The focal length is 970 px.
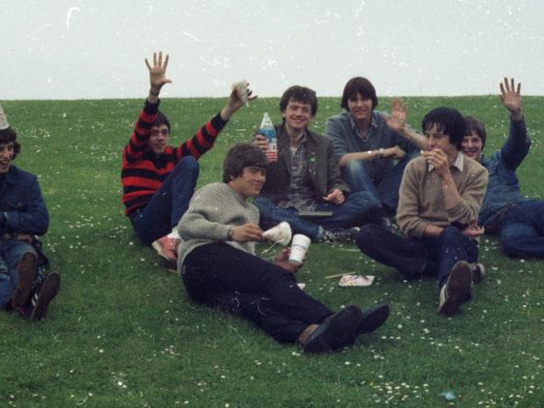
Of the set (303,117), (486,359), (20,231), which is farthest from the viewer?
(303,117)

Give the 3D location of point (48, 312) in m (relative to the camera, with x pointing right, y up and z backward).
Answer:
(-2.02, -0.98, -8.77)

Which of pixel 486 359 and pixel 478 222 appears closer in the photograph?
pixel 486 359

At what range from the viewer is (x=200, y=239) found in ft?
28.3

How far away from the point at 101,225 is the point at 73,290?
2.93 meters

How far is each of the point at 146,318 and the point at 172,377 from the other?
4.63ft

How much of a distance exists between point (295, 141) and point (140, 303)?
3198 mm

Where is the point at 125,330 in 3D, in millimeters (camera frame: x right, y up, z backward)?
(-1272, -1095, -8401)

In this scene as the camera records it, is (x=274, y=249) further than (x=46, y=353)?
Yes

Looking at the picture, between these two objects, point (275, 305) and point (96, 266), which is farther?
point (96, 266)

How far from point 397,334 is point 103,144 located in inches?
495

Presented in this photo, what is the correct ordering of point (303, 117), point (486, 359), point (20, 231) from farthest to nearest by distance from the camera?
point (303, 117) → point (20, 231) → point (486, 359)

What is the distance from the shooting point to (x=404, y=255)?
9693 mm

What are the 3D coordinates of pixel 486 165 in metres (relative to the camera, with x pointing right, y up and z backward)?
(2.49, 0.45, -11.25)

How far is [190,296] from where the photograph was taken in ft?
29.6

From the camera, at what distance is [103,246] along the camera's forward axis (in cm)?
1123

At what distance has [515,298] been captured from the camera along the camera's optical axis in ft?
30.2

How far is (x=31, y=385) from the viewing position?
7.22 metres

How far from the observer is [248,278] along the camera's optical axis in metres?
8.36

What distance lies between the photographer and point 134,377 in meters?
7.36

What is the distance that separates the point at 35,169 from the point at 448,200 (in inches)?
388

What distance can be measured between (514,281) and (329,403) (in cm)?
363

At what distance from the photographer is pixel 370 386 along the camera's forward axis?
7.12 metres
